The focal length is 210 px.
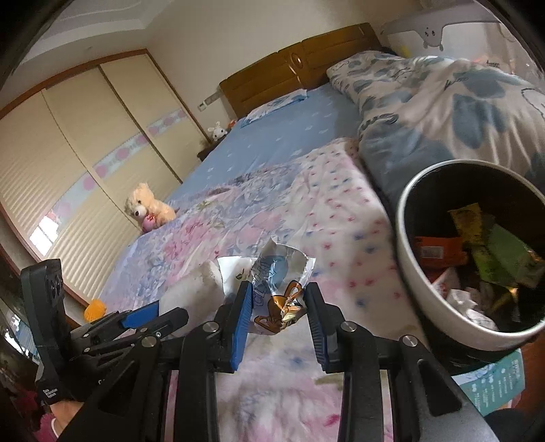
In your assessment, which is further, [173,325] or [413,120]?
[413,120]

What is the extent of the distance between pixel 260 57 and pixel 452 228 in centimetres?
235.2

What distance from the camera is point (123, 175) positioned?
1.403 metres

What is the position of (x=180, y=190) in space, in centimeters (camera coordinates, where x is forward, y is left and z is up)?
(108.7, 54.7, 24.2)

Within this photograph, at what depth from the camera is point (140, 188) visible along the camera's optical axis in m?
0.608

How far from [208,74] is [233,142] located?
4.398ft

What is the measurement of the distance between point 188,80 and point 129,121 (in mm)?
941

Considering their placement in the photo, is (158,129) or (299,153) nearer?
(299,153)

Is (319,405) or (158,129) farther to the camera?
(158,129)

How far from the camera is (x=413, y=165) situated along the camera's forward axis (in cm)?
23.0

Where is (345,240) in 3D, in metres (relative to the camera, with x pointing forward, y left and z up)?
(0.205, -0.070, -0.007)

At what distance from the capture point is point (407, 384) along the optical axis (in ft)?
0.145

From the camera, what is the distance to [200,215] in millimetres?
469

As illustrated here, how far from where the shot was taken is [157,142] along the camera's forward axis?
1759 millimetres

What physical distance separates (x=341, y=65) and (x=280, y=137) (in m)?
1.267

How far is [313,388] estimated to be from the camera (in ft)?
0.391

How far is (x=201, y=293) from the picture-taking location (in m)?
0.180

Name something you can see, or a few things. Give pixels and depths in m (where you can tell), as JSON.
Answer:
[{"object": "bunched blue-patterned duvet", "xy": [442, 102]}, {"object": "trash bin", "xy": [419, 296], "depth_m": 0.120}, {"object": "crumpled snack wrapper", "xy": [277, 292], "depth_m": 0.105}, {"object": "floral quilt", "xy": [306, 211], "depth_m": 0.274}]
